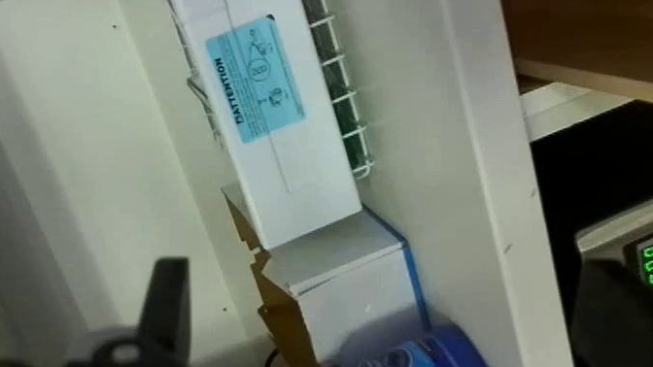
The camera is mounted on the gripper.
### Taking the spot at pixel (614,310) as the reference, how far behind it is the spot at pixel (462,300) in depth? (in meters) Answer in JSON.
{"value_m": 0.458}

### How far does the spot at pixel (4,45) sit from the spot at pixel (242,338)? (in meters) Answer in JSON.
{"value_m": 0.593}

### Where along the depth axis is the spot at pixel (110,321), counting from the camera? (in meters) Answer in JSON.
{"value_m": 1.092}

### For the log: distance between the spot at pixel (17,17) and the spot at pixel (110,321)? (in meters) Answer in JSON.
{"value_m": 0.478}

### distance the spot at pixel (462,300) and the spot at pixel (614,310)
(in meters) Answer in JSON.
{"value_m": 0.467}

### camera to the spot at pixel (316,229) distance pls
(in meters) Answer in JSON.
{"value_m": 0.720}

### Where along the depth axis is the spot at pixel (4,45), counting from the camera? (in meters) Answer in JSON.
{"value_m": 0.932}

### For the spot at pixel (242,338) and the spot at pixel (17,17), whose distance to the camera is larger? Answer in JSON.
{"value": "spot at pixel (242,338)"}

